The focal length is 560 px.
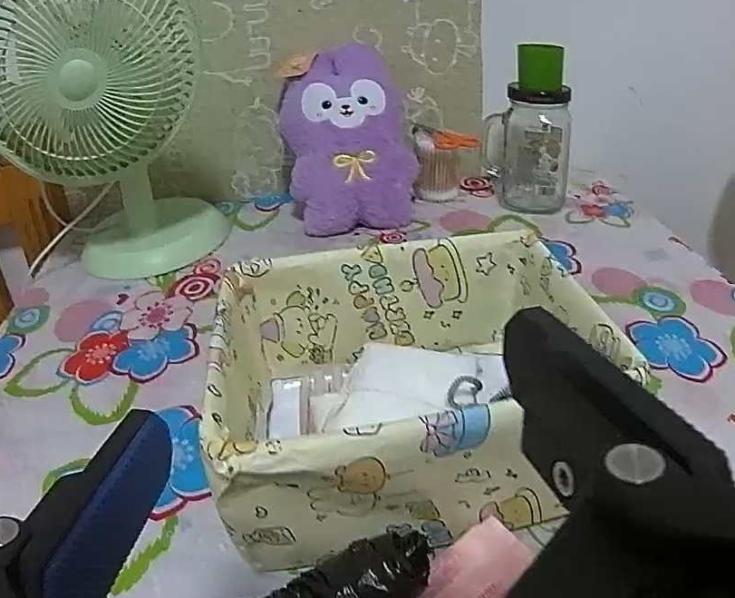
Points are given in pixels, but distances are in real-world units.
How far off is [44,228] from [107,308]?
24.5 centimetres

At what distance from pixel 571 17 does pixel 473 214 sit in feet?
1.018

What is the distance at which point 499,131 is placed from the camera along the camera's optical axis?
2.019 ft

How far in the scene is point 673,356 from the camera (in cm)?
37.5

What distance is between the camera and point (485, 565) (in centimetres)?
22.7

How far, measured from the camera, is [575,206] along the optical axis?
0.620 meters

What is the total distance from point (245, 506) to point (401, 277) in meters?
0.176

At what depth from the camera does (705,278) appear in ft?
1.530

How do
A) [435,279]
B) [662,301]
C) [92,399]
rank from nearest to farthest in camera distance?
1. [435,279]
2. [92,399]
3. [662,301]

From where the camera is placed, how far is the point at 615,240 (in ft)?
1.771

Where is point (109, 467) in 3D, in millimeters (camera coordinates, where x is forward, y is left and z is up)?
(90, 46, -31)

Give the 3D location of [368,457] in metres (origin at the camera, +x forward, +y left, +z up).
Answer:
(0.208, 0.000, -0.061)

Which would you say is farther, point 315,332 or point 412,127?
point 412,127

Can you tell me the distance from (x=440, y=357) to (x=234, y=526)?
146 millimetres

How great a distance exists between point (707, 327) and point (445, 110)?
42.6cm

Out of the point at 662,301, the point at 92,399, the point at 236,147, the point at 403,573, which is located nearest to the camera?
the point at 403,573

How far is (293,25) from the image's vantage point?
0.599 meters

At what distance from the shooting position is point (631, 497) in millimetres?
53

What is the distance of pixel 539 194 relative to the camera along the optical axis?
589 millimetres

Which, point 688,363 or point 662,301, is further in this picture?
point 662,301

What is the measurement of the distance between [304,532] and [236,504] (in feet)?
0.116

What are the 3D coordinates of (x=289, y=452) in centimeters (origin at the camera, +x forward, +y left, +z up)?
(20.3, 2.9, -5.8)
